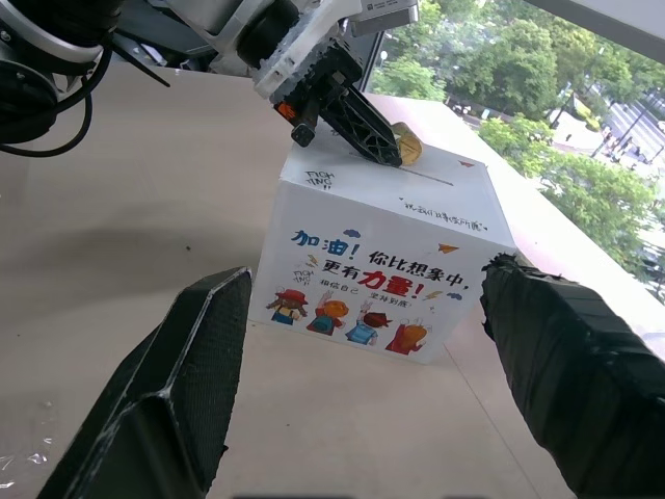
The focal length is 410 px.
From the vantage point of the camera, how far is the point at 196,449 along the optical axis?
67 mm

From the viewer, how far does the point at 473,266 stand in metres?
0.31

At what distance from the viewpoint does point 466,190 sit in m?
0.33

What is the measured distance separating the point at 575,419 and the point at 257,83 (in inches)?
10.54

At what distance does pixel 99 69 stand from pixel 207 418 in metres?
0.31

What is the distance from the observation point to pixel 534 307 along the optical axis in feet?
0.26

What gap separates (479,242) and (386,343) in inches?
5.04

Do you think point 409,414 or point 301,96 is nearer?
point 301,96

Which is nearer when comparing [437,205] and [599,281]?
[437,205]

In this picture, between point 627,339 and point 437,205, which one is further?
point 437,205

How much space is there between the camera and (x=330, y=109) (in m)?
0.30

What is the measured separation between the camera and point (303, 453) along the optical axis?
0.29m

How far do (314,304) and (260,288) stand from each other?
46 millimetres

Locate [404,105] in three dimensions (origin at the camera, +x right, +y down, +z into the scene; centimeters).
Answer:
(16.2, -29.4, 85.0)

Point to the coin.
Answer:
(407, 146)

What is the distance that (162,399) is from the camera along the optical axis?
0.188 ft

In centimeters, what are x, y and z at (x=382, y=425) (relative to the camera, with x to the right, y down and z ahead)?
(4.5, 14.4, 32.8)

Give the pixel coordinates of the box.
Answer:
[374, 261]

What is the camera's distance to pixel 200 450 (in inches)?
2.68
